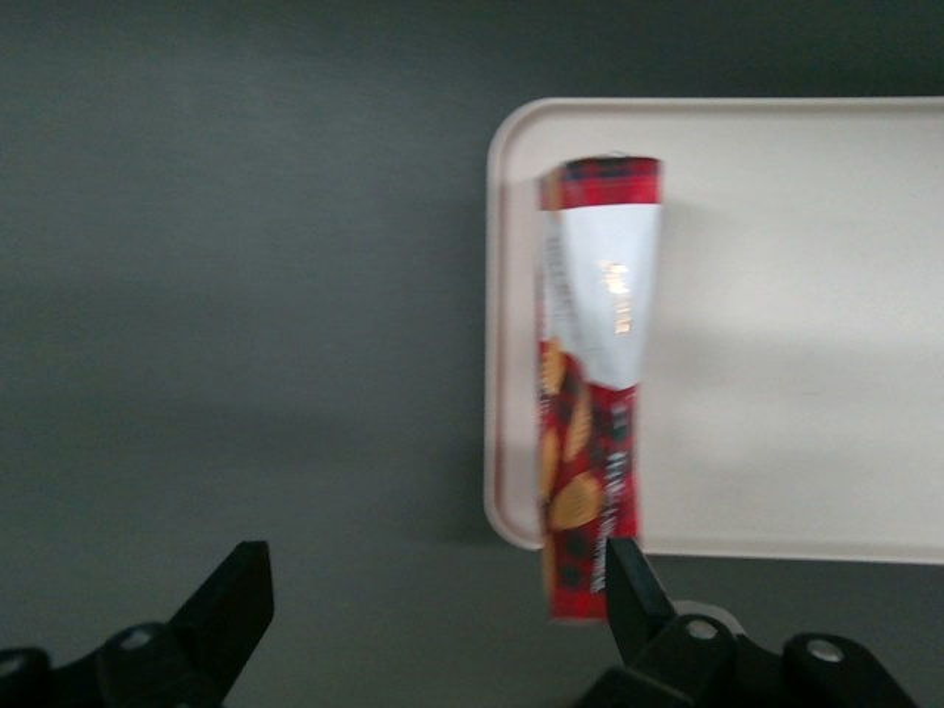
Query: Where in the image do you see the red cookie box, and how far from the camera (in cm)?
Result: (593, 378), 20 cm
